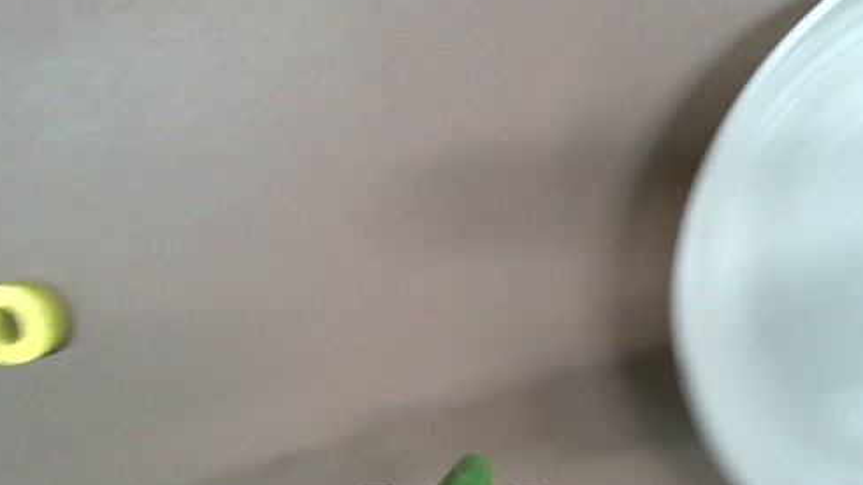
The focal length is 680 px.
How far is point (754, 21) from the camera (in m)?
0.199
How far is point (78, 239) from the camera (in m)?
0.203
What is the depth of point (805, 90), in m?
0.194
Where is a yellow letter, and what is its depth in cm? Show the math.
Pixel: (7, 324)
Opposite edges: (6, 286), (15, 362)
Size in pixels = sqrt((15 - 6)^2 + (362 - 286)^2) = 77 px
Actual size: about 2.4 cm
Depth = focal length * actual size / size in pixels = 680 * 2.4 / 77 = 21.2 cm
